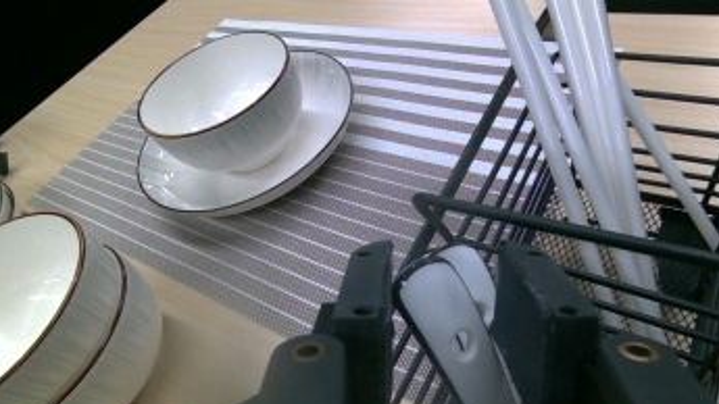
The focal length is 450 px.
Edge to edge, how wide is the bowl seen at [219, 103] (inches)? ~4.6 in
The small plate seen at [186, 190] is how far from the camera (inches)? ~13.9 in
